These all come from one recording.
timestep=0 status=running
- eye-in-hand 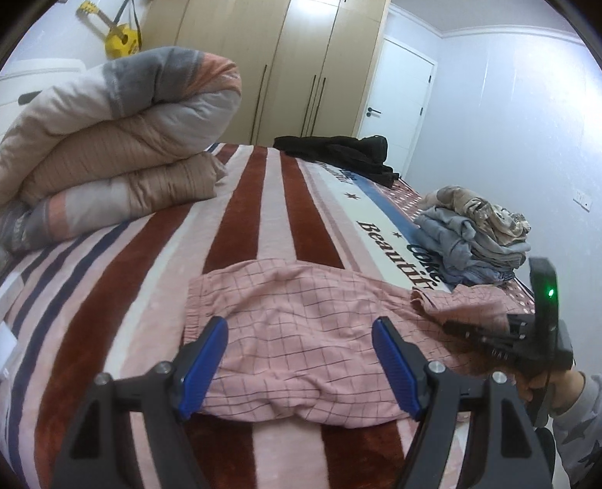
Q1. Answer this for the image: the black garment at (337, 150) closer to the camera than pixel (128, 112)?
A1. No

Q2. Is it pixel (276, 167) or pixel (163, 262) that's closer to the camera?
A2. Pixel (163, 262)

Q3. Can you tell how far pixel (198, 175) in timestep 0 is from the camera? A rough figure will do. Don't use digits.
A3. Forty-seven centimetres

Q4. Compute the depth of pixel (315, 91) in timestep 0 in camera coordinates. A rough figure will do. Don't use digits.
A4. One hundred sixty-nine centimetres

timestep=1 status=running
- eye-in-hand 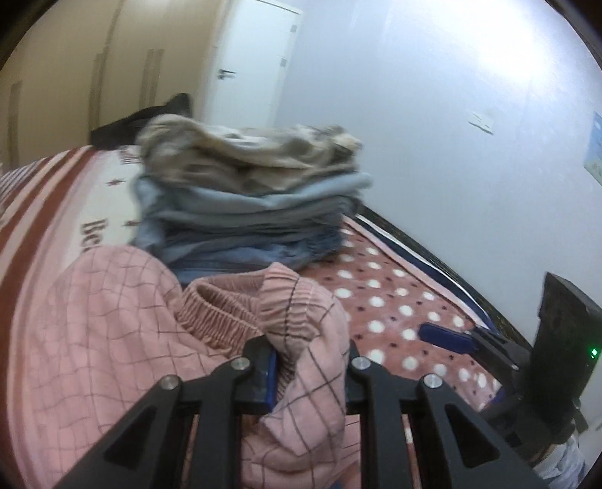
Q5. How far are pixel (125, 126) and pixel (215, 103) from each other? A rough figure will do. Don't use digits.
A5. One hundred seventy-eight centimetres

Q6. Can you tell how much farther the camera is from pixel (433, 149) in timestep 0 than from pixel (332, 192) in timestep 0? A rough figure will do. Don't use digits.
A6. One hundred fifty-nine centimetres

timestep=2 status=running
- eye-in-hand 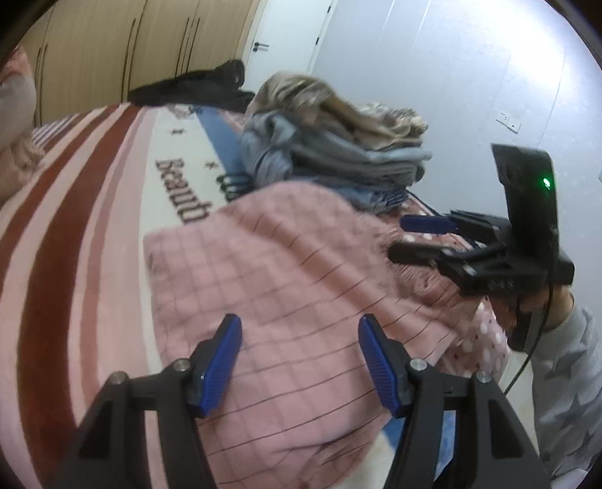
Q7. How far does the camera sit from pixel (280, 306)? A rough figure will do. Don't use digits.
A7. Fifteen centimetres

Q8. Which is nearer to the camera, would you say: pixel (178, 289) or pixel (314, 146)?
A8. Pixel (178, 289)

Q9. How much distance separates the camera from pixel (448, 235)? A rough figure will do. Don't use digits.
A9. Thirty-nine centimetres

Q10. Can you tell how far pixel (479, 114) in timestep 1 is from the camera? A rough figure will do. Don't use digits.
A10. Ninety-eight centimetres

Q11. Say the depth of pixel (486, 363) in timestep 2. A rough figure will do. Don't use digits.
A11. Twenty centimetres

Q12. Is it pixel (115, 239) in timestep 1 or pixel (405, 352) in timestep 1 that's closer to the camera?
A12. Pixel (405, 352) in timestep 1

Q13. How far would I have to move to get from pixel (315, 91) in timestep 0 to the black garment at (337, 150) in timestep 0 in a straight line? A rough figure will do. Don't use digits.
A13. One hundred nine centimetres

